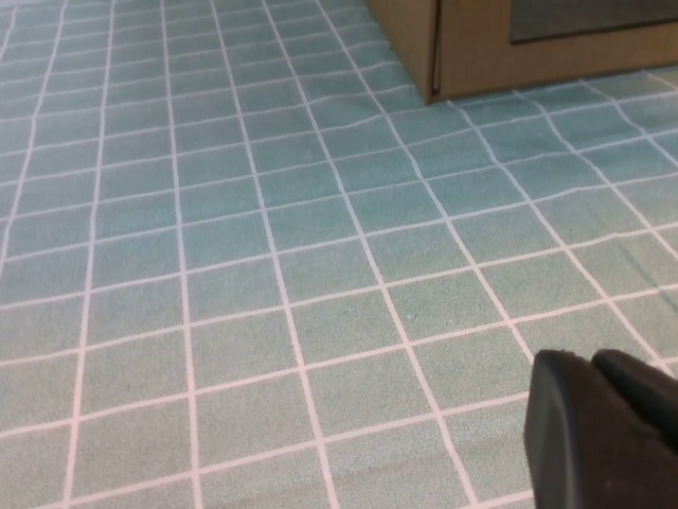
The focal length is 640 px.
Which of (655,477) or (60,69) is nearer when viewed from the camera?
(655,477)

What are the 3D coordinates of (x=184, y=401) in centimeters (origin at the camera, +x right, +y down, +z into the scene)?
(-6.4, 5.8, 26.7)

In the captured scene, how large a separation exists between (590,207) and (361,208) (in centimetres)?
12.0

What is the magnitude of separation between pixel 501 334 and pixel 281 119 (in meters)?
0.230

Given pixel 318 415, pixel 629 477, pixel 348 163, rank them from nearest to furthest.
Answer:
pixel 629 477, pixel 318 415, pixel 348 163

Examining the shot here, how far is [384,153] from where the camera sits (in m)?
0.395

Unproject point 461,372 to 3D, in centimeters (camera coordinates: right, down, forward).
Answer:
(5.0, 4.6, 26.7)

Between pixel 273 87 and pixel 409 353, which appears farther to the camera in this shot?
pixel 273 87

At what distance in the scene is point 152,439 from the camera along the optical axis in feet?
0.833

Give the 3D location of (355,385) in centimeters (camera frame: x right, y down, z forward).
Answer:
(0.6, 5.2, 26.6)

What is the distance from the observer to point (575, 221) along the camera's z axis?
0.333 meters

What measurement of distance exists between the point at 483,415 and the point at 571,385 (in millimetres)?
157

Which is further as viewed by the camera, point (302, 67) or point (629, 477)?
point (302, 67)

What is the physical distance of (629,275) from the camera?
0.988 ft

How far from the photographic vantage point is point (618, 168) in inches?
14.33

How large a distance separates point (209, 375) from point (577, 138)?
25.9cm

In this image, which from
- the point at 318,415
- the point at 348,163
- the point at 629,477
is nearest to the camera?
the point at 629,477

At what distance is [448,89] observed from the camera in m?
0.426

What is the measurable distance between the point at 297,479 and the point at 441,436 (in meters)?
0.056

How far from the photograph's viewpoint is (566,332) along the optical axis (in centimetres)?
27.8

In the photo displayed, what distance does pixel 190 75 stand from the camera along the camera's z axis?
498 millimetres

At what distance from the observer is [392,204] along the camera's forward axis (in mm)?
356

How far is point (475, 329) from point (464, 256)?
4.9cm
